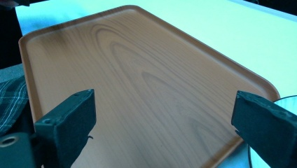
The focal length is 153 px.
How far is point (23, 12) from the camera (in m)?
0.42
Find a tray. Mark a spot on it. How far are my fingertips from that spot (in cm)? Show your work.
Where the fingertips would meet: at (160, 92), depth ≈ 11.2 cm
Tray: at (140, 80), depth ≈ 22.5 cm
Ahead = object depth - fingertip depth = 22.5 - 11.2 = 11.3 cm
Right of the fingertips ≈ -2.0 cm
Down from the fingertips ≈ -1.2 cm
Straight-line distance = √(ahead² + right² + down²) = √(11.3² + (-2.0)² + (-1.2)²) = 11.5 cm
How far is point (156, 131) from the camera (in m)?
0.17
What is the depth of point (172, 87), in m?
0.21
